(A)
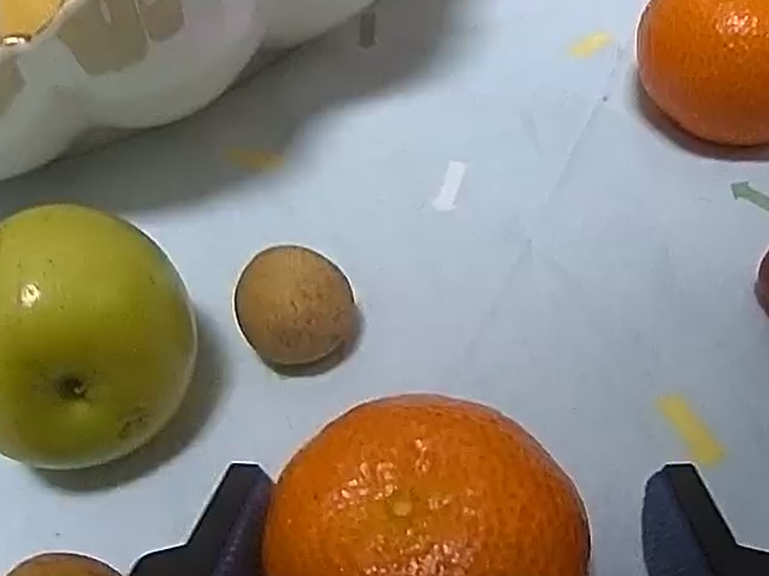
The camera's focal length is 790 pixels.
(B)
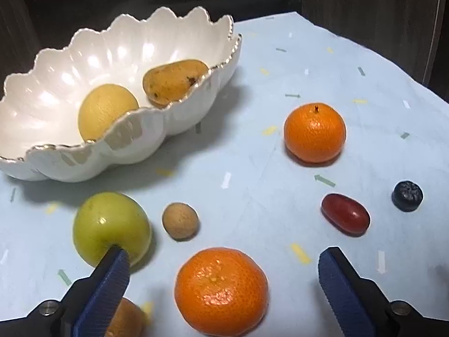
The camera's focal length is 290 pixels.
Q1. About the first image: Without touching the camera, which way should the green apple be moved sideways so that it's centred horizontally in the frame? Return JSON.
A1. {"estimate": "right"}

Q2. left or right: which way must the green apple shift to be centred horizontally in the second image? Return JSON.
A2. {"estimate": "right"}

